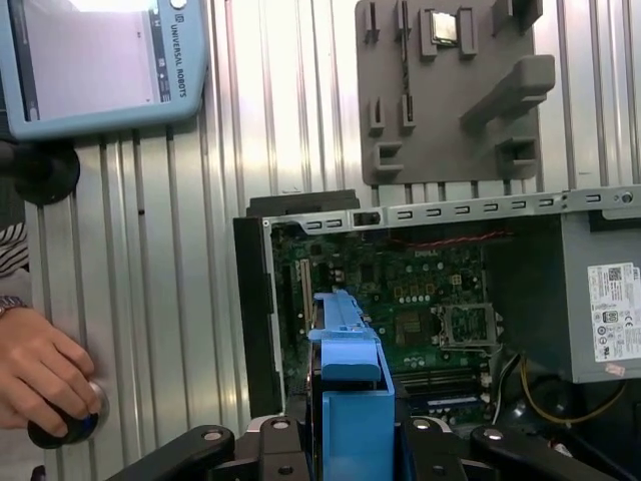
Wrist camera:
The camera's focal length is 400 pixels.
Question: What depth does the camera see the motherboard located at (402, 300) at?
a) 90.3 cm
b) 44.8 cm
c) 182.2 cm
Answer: b

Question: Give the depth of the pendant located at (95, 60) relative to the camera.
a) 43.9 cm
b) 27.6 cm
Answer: a

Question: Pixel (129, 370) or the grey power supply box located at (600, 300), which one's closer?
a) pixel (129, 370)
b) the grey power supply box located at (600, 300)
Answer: b

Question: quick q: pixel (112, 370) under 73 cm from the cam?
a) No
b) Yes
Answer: b

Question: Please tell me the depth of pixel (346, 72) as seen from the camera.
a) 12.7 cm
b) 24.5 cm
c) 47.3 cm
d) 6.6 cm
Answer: c

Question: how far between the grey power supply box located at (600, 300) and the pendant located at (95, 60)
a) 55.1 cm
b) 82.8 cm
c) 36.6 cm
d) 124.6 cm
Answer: a

